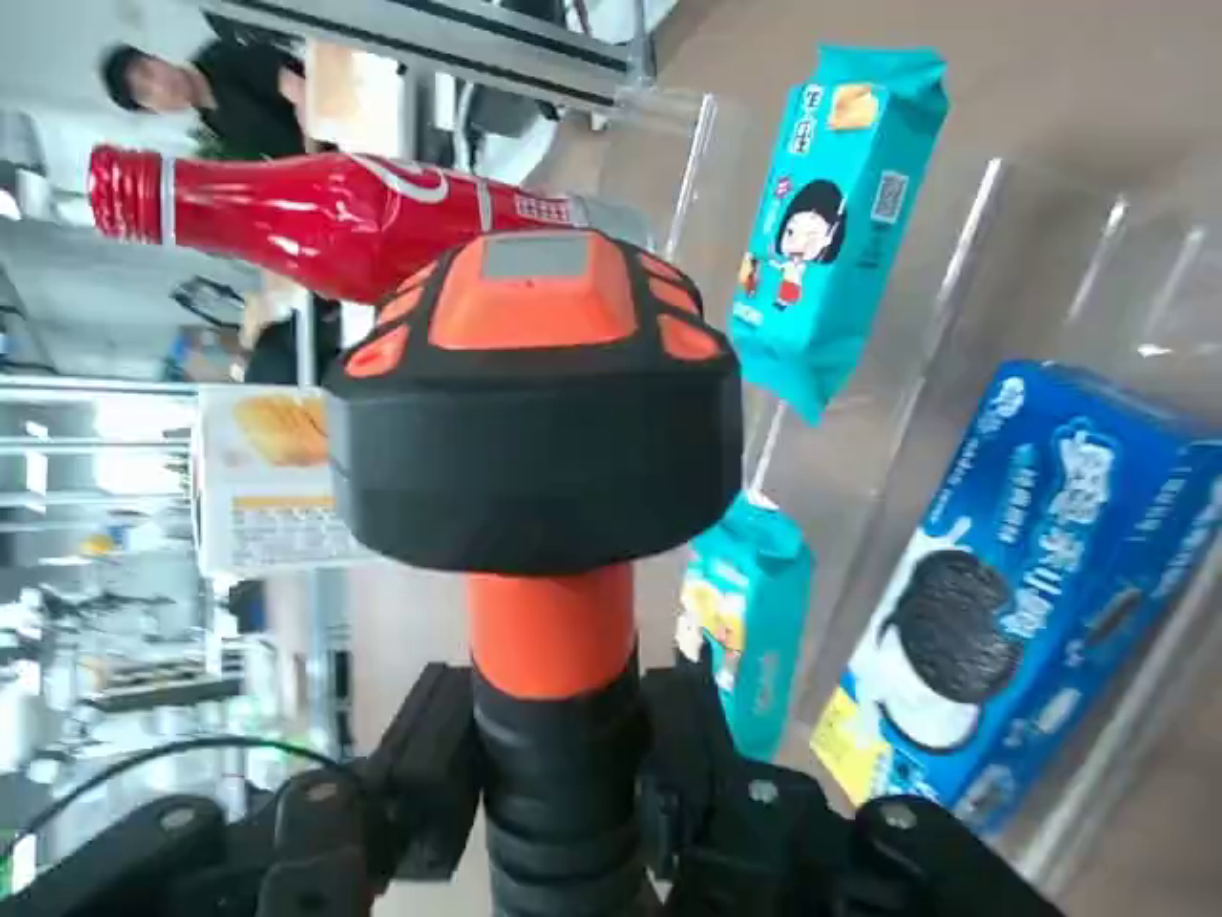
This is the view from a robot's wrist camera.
Looking at the teal packet located at [860, 128], how wide is it, in centimetres? Format: JSON
=> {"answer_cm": 5.2}
How long is the teal packet located at [860, 128] from one end to the other, in centimetres? Format: JSON
=> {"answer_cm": 11.7}
depth from camera for the teal packet located at [860, 128]
[centimetres] Format: JSON
=> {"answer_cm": 23.3}
